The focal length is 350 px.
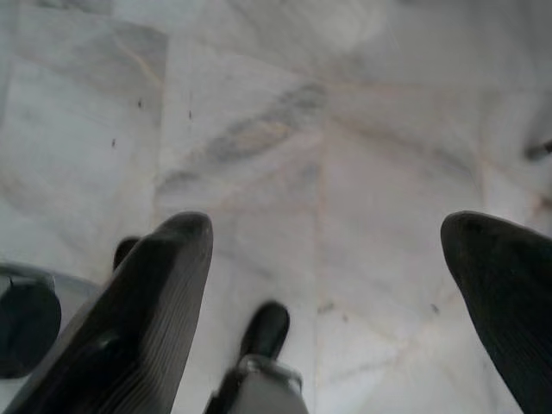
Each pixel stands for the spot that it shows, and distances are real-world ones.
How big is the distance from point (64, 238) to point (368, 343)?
2.049 ft

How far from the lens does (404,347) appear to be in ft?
2.099

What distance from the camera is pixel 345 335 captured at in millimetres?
645

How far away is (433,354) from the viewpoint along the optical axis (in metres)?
0.637

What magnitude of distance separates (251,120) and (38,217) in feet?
1.540

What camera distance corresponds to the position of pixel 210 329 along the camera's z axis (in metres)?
0.653

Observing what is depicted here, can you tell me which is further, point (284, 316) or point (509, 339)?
point (284, 316)

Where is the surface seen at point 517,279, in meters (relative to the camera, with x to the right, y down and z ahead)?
(0.050, 0.016, 0.068)

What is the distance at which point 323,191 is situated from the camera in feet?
2.241

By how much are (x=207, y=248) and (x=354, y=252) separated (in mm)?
601

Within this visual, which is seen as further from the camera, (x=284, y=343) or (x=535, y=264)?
(x=284, y=343)

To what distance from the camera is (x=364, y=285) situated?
2.154 ft

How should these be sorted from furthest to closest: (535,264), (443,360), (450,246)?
(443,360) > (450,246) > (535,264)

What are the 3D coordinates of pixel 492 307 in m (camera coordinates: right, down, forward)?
(0.051, 0.025, 0.077)

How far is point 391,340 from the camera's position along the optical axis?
64.2 centimetres

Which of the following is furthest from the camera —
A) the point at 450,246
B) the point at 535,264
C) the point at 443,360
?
the point at 443,360

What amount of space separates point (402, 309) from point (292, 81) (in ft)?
1.622

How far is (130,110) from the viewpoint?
714 millimetres

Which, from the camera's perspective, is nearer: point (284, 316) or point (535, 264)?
point (535, 264)

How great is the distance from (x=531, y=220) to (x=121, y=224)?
830 mm

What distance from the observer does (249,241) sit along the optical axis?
67.3cm

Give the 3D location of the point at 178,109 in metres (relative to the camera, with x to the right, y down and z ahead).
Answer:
(-0.183, -0.177, 0.710)

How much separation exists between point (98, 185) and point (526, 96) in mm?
1009
